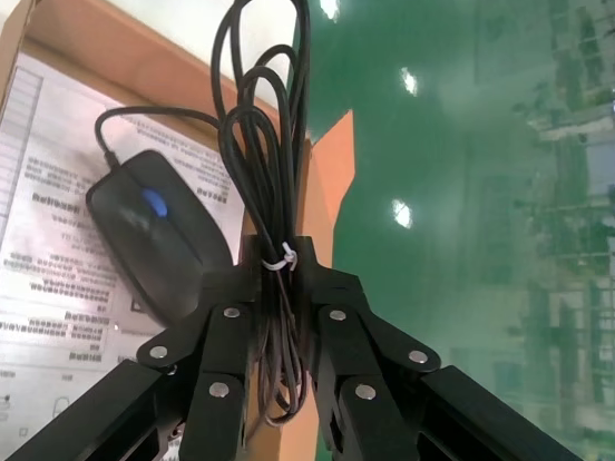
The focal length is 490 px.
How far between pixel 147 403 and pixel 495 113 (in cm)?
274.0

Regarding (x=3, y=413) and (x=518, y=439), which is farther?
(x=3, y=413)

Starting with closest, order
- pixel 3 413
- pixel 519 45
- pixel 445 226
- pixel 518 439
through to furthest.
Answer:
pixel 518 439, pixel 3 413, pixel 445 226, pixel 519 45

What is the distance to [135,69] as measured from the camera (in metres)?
0.256

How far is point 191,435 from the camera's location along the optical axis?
0.246 ft

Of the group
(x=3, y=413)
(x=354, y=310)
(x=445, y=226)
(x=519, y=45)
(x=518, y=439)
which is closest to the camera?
(x=518, y=439)

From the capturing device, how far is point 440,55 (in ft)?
7.313

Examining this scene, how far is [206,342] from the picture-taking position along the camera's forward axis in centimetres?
9.9

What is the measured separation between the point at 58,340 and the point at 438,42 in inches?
90.08

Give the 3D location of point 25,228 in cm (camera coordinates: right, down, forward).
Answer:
(-13.8, -0.1, 22.3)

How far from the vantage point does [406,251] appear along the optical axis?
1874 mm

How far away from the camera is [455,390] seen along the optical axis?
93mm

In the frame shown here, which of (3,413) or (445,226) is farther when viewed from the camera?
(445,226)

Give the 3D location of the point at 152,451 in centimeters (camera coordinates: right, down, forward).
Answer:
(-3.0, 4.3, 9.0)

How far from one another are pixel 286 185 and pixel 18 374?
17.0cm

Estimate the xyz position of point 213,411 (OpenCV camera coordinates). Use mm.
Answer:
(-16, 31, 80)

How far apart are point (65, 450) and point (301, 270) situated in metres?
0.077

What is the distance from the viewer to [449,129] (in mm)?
2223

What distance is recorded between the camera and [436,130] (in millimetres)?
2138

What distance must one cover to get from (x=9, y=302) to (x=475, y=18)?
271.5 cm

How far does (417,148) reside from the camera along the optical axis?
2.018 meters

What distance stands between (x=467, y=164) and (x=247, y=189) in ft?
7.594

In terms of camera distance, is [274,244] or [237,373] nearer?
[237,373]
